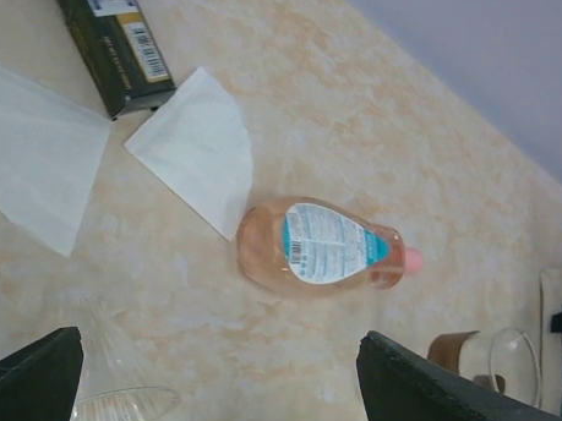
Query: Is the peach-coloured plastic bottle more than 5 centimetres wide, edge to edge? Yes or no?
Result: Yes
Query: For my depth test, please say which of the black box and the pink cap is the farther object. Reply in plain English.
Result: The pink cap, by depth.
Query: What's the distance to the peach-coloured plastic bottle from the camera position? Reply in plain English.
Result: It's about 38.8 centimetres away.
